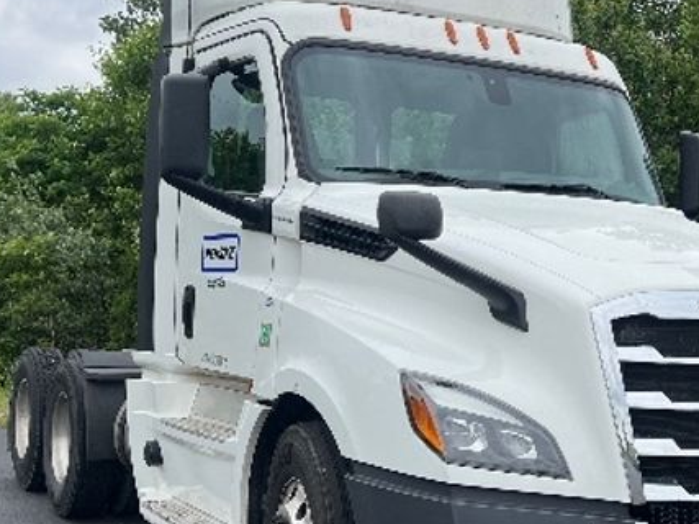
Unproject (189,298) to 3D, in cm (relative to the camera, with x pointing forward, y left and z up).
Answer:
(638, 76, -18)

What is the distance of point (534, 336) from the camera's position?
4320mm

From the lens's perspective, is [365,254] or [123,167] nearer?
[365,254]

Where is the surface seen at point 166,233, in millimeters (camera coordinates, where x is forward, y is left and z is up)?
(6790, 925, 145)

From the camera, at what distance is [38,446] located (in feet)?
31.0

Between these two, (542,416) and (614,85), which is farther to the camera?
(614,85)

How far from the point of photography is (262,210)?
5.60 m

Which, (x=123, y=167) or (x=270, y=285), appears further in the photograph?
(x=123, y=167)

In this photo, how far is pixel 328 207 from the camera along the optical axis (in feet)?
17.0

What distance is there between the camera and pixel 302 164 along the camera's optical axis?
18.1 feet

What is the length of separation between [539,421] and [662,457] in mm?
418

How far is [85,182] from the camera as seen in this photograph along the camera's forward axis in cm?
3717

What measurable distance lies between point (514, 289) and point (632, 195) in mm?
1772

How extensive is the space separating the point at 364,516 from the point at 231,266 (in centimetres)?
178

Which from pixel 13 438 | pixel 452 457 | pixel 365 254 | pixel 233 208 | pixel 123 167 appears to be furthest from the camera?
pixel 123 167

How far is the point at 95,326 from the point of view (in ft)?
98.6

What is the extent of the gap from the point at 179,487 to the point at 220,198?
1.46 metres

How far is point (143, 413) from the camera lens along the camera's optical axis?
23.0ft

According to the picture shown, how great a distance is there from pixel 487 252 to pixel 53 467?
5227mm

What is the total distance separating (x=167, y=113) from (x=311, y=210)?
86 centimetres

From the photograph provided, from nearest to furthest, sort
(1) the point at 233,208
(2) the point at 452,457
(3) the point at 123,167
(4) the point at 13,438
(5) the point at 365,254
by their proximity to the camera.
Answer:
(2) the point at 452,457 → (5) the point at 365,254 → (1) the point at 233,208 → (4) the point at 13,438 → (3) the point at 123,167

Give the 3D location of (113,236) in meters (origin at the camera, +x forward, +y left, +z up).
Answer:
(31.48, 5.49, 0.59)

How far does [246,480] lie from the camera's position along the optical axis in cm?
538
